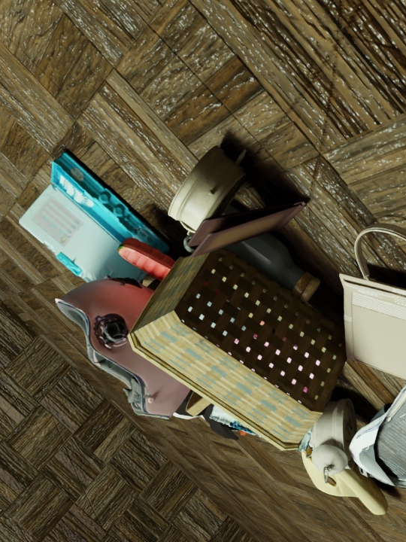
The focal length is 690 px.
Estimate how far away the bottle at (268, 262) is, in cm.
84.2
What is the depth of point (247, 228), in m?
0.738
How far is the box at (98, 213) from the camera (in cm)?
113.4
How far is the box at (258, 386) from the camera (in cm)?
105.4
